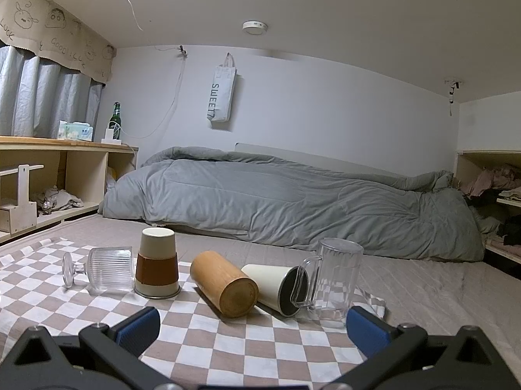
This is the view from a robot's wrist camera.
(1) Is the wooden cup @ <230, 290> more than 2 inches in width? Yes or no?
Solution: yes
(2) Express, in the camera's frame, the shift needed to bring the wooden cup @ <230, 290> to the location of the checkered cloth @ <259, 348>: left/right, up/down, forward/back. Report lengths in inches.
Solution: 2 inches right / 3 inches down / 2 inches back
